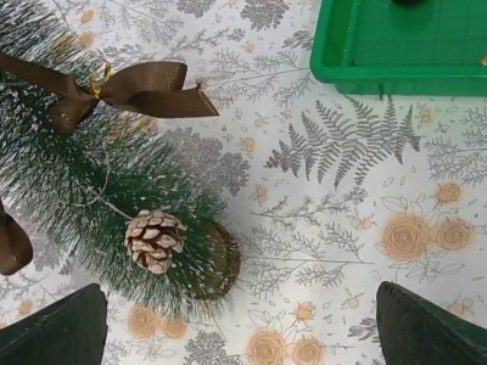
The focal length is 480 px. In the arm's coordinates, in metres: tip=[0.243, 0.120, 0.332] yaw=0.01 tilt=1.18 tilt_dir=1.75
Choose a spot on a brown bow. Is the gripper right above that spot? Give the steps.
Brown bow: at (146, 88)
Where the gripper would land: (379, 344)
Offset right in the picture ≈ -0.061 m
Offset up in the picture ≈ 0.109 m
Picture right, in the arm's axes = (cos(yaw), sin(yaw)) = (cos(0.01), sin(0.01)) = (1.000, 0.010)
Picture up, in the arm's axes = (-sin(yaw), cos(yaw)) = (-0.010, 1.000)
Move = offset right · picture right + offset up · picture up = -0.061 · (1.000, 0.010) + 0.109 · (-0.010, 1.000) = (-0.062, 0.108) m
New position = tip + move = (0.243, 0.120) + (-0.062, 0.108) = (0.181, 0.228) m
Distance to move = √((-0.062)² + 0.108²) = 0.125 m
Lined up (within 0.02 m)? 0.125 ≥ 0.02, so no
